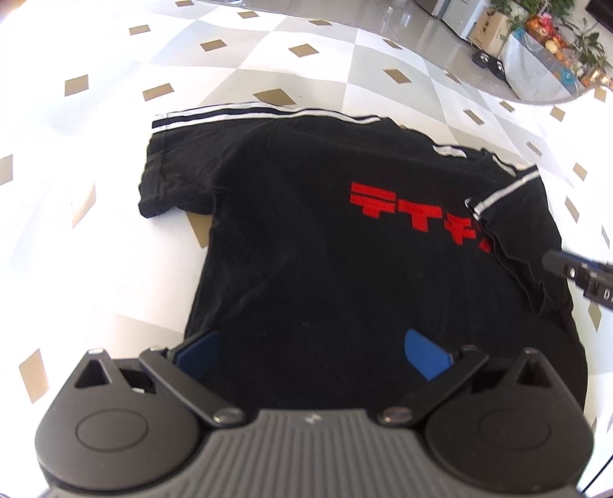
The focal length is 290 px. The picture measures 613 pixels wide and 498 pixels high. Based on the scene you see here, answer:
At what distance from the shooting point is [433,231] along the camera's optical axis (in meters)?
0.23

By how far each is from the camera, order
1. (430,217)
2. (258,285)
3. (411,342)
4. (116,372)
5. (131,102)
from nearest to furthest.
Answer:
(116,372) < (411,342) < (258,285) < (430,217) < (131,102)

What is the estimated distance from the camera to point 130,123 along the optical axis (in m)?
0.26

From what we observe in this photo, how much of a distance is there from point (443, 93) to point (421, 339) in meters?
0.53

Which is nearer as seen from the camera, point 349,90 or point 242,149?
point 242,149

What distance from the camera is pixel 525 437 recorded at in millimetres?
41

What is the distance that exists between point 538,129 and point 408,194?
63.6 centimetres

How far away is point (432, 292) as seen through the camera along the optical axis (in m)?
0.21

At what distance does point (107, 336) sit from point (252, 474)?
0.18 metres

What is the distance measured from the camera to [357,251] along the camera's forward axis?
212mm

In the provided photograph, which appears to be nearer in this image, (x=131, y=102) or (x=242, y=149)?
(x=242, y=149)

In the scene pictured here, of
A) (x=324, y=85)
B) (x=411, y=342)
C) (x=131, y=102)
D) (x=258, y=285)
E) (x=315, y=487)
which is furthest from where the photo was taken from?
(x=324, y=85)

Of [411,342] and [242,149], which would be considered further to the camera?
[242,149]

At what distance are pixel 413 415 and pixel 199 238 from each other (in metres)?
0.18

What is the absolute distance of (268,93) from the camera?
0.30 metres

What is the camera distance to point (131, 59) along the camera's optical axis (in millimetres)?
313

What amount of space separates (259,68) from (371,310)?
370mm

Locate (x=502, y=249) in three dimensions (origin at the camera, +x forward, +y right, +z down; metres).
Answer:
(0.241, 0.192, -0.016)

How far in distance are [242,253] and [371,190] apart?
119mm

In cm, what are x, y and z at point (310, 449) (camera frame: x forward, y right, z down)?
(5.0, 0.0, 3.8)

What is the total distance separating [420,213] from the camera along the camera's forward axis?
9.37 inches

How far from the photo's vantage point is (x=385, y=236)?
22.2 cm

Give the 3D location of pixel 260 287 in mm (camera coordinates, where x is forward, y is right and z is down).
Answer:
(186, -34, 15)
